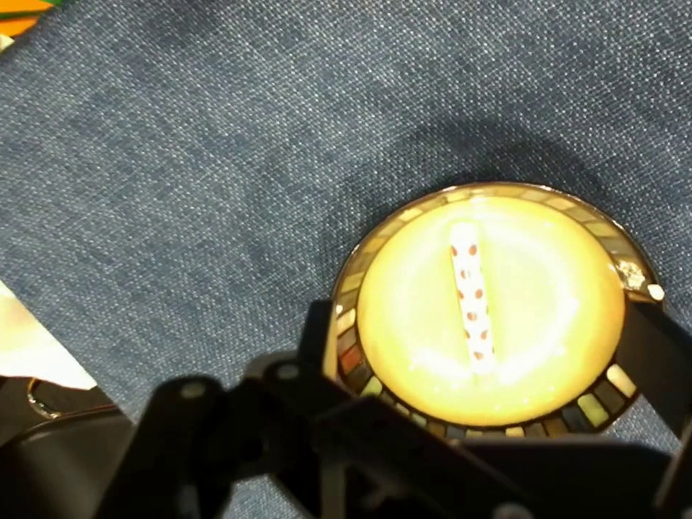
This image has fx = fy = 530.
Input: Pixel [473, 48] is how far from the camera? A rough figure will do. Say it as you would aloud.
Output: thirty centimetres
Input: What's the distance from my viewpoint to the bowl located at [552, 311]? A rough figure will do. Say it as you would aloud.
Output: thirty-five centimetres
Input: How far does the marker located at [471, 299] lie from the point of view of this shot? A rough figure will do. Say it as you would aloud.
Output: thirty-five centimetres
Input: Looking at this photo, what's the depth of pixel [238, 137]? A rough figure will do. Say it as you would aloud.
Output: thirty-four centimetres
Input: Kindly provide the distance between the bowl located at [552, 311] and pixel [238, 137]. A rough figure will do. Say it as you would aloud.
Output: twenty-four centimetres
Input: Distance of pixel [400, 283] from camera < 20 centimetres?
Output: no
